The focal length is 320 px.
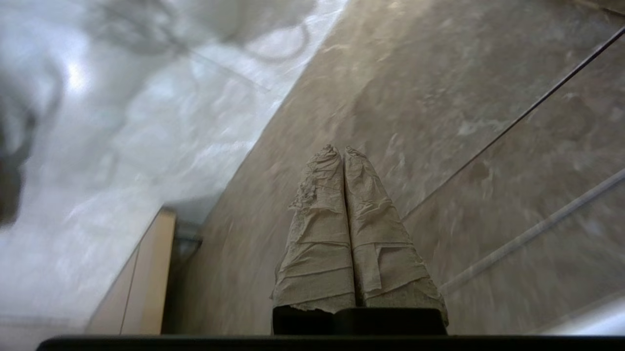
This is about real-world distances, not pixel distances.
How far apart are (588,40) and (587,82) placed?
3.9 centimetres

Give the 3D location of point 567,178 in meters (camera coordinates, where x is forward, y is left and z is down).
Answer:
(0.230, -0.187, 0.002)

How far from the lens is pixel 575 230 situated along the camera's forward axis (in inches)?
8.53

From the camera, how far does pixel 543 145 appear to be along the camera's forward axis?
0.250 m

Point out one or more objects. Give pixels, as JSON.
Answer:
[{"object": "brown stone wall", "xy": [390, 97]}]

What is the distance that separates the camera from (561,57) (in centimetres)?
26.0

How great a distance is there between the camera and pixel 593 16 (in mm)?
249

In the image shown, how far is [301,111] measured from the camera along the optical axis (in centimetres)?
65.7

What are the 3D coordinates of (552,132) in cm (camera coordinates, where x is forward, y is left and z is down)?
(24.8, -18.9, -3.5)

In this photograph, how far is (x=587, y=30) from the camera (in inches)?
9.83

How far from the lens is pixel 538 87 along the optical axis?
10.58 inches

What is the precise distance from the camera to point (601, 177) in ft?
0.701
